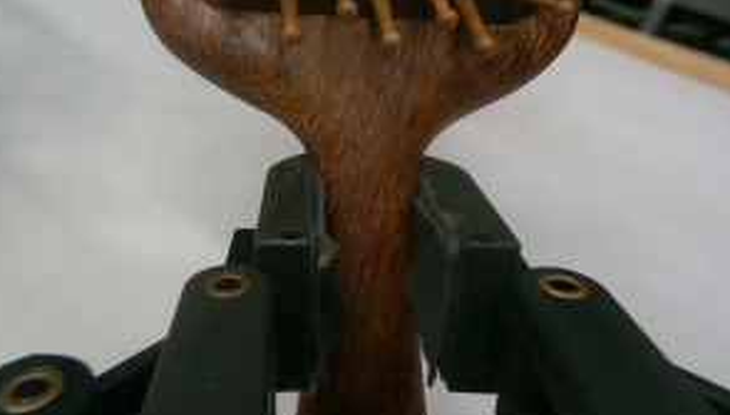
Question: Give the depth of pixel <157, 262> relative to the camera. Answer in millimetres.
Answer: 210 mm

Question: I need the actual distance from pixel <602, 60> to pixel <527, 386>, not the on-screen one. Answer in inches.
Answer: 14.4 in

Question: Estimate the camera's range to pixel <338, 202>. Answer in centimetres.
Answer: 8.6 cm

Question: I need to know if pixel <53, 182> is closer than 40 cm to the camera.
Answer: yes

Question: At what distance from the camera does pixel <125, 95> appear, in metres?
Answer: 0.286 m

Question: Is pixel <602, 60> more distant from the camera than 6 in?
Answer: yes

